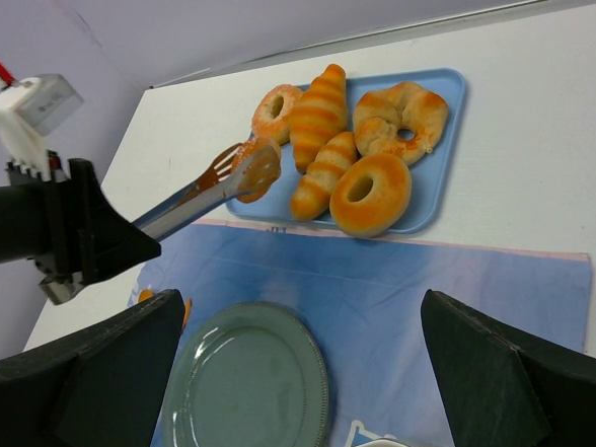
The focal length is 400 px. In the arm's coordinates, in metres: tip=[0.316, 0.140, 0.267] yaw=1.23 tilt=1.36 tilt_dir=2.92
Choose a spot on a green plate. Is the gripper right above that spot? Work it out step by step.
Green plate: pixel (243, 420)
Where the gripper would land: (444, 383)
Gap right in the image ≈ -0.215 m
Gap up in the image ≈ -0.025 m
Image right, in the arm's axes = (cos(yaw), sin(yaw)) = (cos(1.23), sin(1.23)) = (0.334, 0.942)
Image up, in the arm's axes = (-sin(yaw), cos(yaw)) = (-0.942, 0.334)
Move = gap right × image right + gap up × image up = -0.215 × (0.334, 0.942) + (-0.025) × (-0.942, 0.334) = (-0.048, -0.211) m
New position = tip + move = (0.316, 0.140) + (-0.048, -0.211) = (0.268, -0.071) m
Distance to move = √((-0.048)² + (-0.211)²) = 0.216 m
Lined up (within 0.02 m)? 0.216 ≥ 0.02, so no
